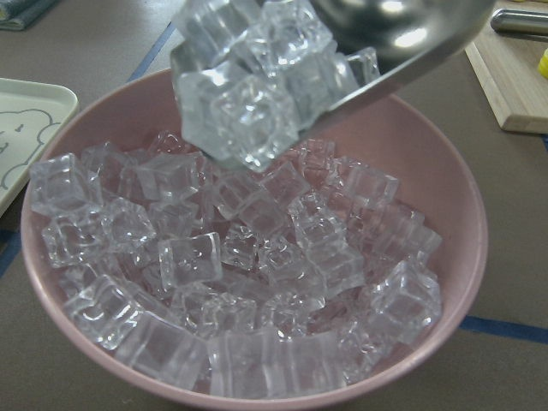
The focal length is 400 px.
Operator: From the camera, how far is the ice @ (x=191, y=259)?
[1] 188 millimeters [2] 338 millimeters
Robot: 1
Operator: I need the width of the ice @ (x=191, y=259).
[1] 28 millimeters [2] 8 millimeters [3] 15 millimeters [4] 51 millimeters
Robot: 1
